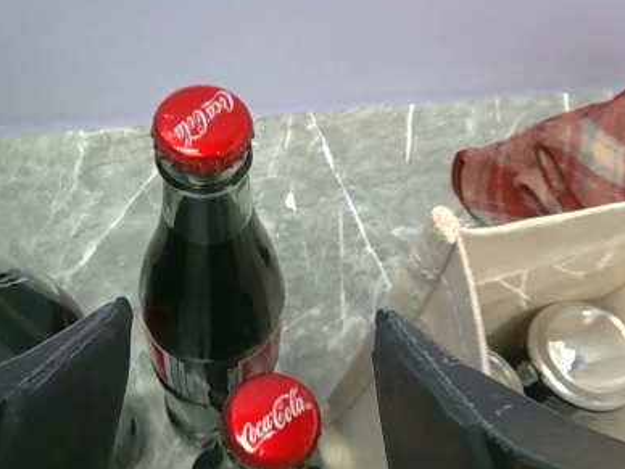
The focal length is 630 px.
Estimate the camera's range to pixel (124, 329). Measure in inches.
=> 5.7 inches
What's the camera depth reading for pixel (198, 136)? Measure in inches.
=> 6.5 inches
In this picture, how far from the camera is pixel (99, 226)? Measure in inches.
=> 18.4 inches
Tell me the distance from the viewpoint to pixel (588, 379). Measure in inches.
=> 11.4 inches
Could you estimate how far pixel (529, 31) is from the camera? Measure in inches.
=> 20.6 inches
